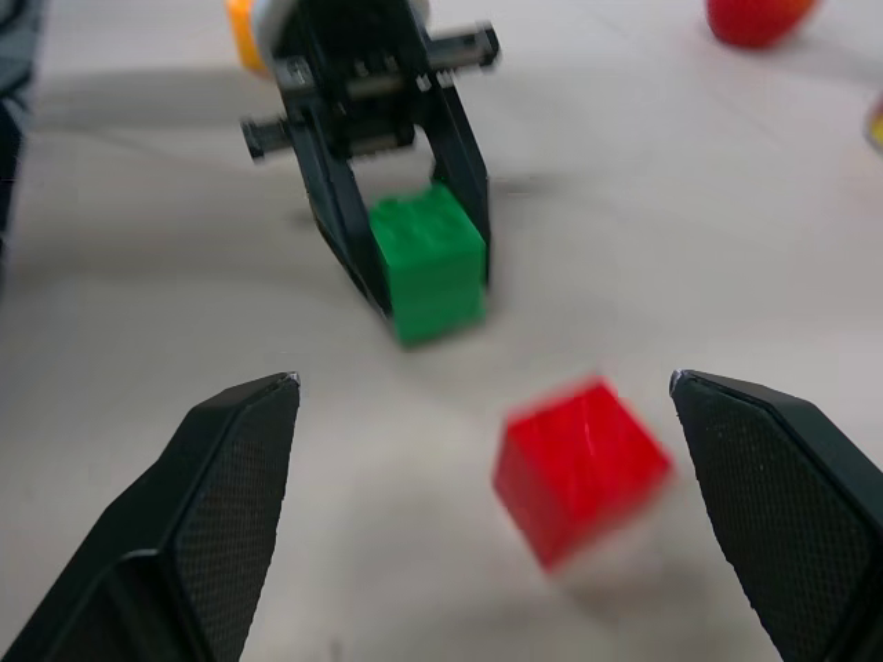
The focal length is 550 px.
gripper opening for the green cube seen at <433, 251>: 31mm
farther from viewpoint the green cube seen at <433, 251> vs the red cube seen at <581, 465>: The green cube
